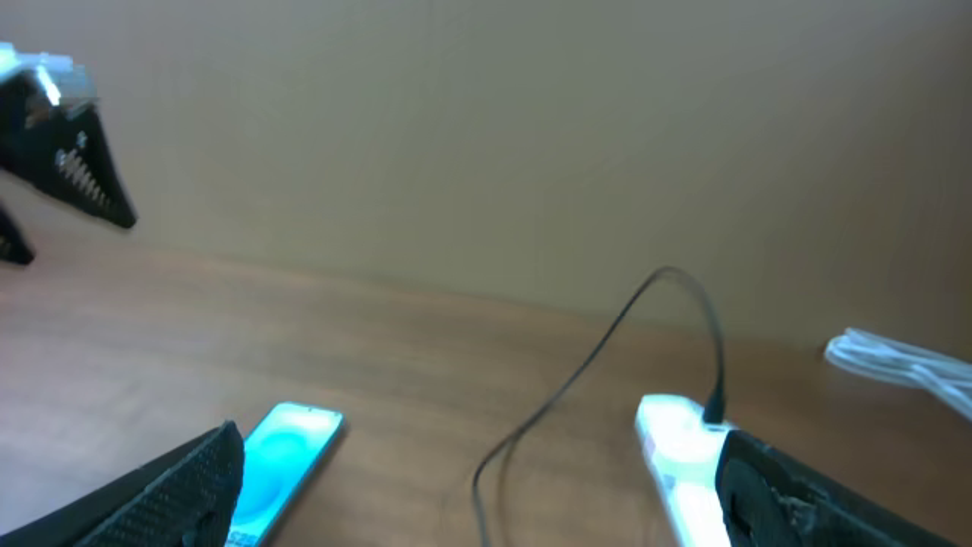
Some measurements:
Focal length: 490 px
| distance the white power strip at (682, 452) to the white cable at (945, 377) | 430 millimeters |
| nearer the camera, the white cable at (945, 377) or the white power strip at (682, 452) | The white power strip |
